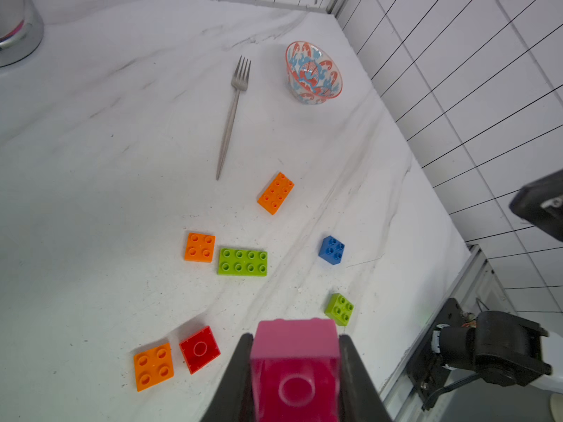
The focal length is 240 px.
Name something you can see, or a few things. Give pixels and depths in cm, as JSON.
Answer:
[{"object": "pink lego brick", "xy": [295, 364], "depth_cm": 7.7}]

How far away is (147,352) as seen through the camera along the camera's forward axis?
249 millimetres

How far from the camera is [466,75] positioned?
0.48 m

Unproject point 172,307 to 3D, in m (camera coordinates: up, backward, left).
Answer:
(-0.102, -0.278, 0.122)

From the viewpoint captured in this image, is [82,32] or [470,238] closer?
[82,32]

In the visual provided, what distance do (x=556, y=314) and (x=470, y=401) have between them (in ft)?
1.03

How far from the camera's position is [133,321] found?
26.1cm

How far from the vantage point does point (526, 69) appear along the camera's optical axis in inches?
16.12

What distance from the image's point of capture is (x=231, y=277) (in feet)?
1.03

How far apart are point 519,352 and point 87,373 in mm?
498

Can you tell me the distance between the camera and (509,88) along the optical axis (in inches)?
17.18

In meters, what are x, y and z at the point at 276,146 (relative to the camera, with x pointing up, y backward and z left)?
(0.102, -0.408, 0.007)

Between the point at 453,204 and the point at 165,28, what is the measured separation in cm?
70.8

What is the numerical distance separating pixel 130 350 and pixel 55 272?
0.335 feet

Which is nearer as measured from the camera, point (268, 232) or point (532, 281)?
point (268, 232)

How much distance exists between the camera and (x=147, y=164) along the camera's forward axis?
0.32m

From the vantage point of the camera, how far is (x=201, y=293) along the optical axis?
0.963 ft
